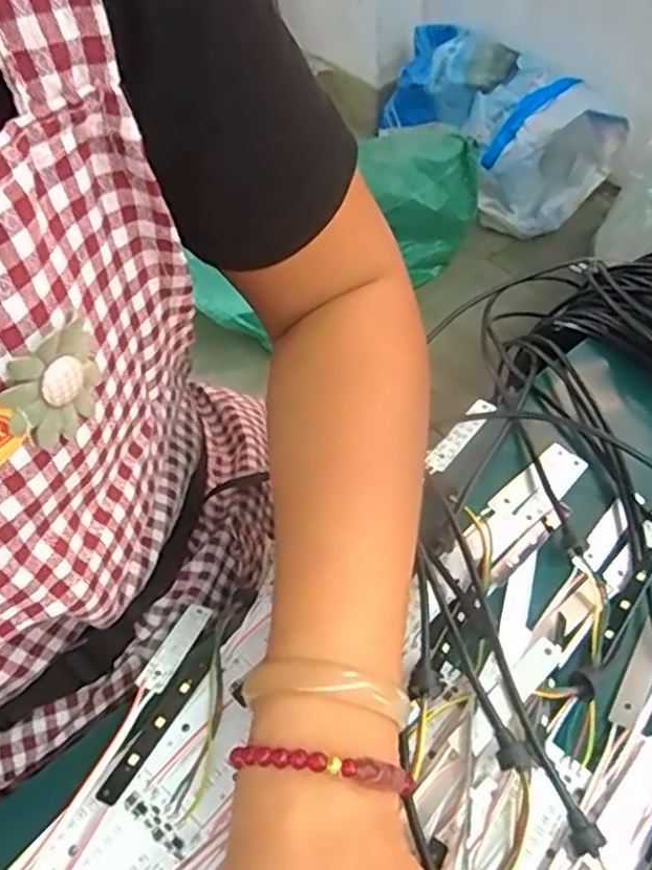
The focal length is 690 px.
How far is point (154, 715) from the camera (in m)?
0.286
